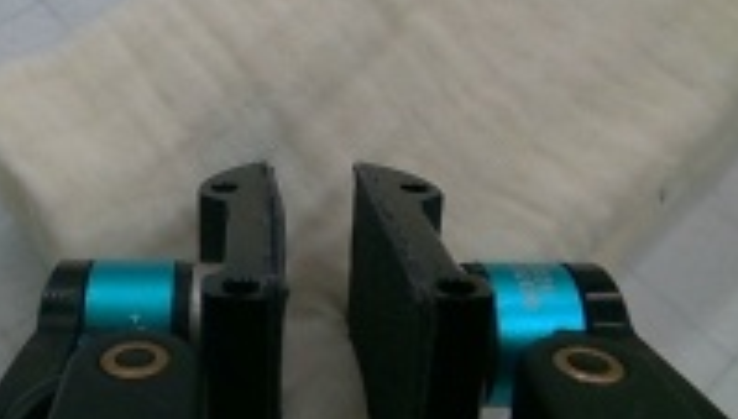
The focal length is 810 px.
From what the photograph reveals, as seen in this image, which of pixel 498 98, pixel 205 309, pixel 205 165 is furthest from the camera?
pixel 498 98

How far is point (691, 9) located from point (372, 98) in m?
0.066

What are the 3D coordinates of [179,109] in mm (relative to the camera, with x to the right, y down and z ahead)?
(-27, -14, 113)

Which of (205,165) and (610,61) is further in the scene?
(610,61)

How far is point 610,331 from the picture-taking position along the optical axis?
0.083 meters

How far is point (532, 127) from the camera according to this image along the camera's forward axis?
0.129 meters

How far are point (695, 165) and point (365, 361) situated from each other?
7.7 centimetres

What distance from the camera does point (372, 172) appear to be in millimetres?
102

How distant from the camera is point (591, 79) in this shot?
0.453ft

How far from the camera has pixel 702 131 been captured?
0.142m

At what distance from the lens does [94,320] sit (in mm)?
78

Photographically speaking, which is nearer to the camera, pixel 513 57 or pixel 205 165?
pixel 205 165

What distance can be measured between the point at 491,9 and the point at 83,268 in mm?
90

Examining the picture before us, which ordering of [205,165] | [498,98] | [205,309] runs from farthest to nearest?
[498,98], [205,165], [205,309]

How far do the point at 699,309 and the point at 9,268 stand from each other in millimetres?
103

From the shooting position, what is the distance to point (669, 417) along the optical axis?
0.066 metres

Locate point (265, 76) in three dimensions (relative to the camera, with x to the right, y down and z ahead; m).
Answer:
(-0.016, -0.020, 0.121)

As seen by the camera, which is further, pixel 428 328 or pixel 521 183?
pixel 521 183

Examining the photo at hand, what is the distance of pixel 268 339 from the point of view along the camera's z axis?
7.4 cm

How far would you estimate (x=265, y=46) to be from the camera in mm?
125

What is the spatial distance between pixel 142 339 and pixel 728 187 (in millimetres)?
110

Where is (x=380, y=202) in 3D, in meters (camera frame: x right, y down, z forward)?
(0.001, -0.001, 0.094)

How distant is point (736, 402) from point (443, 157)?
55 millimetres
